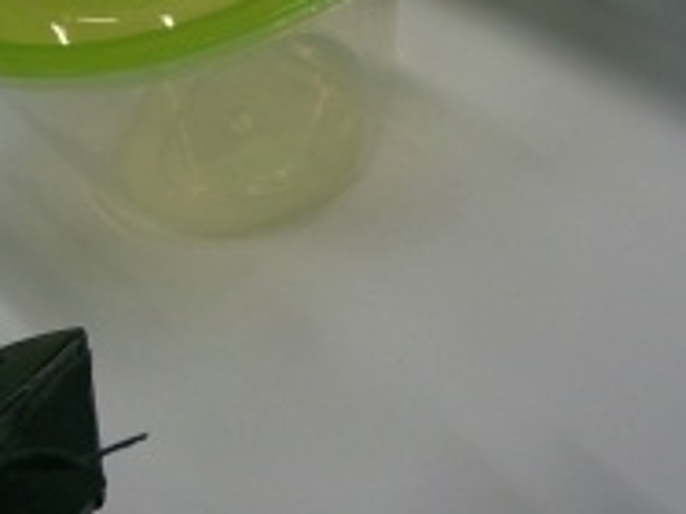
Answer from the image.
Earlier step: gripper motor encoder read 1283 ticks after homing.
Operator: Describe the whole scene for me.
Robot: A translucent container with a bright green rim or lid is cut off by the top left of the frame, over a plain whitish-grey surface. A dark angular piece, likely the gripper's finger, comes in at the lower left with a thin dark strand sticking out of it. The rest of the surface is empty apart from soft shadows, and the image is a bit blurry.
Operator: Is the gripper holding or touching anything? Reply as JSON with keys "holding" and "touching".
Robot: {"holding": null, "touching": null}
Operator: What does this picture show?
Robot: A wrist-camera view of a pale surface with part of a clear, green-rimmed container at the top left and a dark gripper part at the lower left.
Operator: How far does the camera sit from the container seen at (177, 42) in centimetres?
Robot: 13.5 centimetres
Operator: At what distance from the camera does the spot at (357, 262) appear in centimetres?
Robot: 17.4 centimetres
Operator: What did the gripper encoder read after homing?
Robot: 1283 ticks
